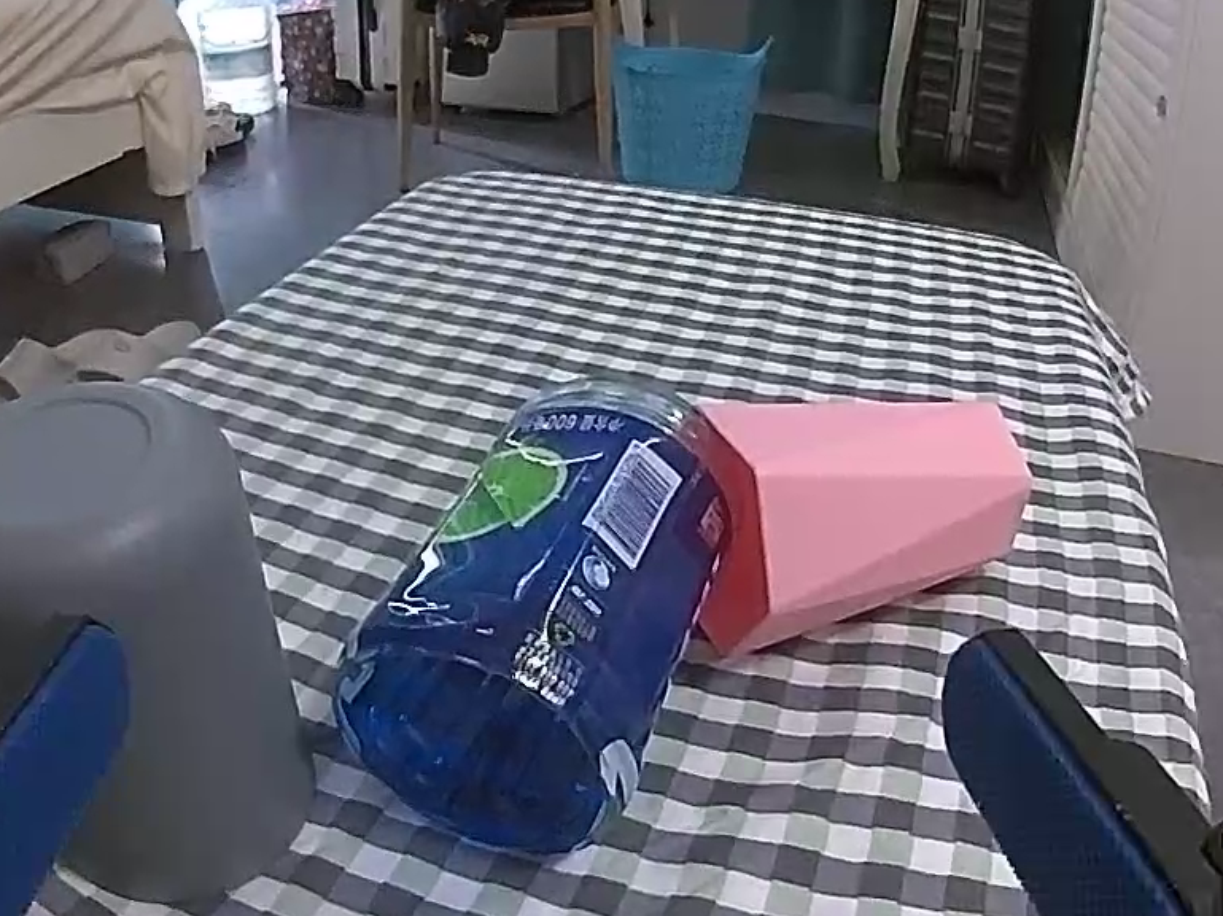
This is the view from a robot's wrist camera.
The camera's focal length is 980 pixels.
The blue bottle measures 6.0 centimetres across.
